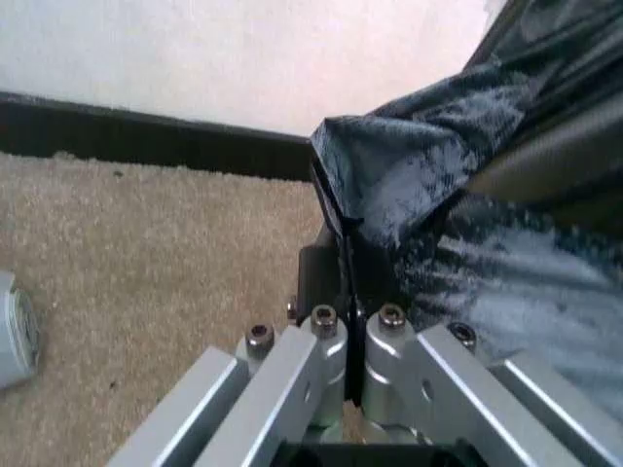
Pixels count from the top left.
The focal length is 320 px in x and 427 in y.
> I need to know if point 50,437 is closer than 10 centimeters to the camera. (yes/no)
no
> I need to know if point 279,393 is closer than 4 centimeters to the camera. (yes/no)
no
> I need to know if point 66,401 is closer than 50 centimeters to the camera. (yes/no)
yes
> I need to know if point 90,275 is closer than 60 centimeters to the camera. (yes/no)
yes
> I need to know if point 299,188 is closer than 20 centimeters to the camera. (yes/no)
no
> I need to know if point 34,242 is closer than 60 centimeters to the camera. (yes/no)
yes
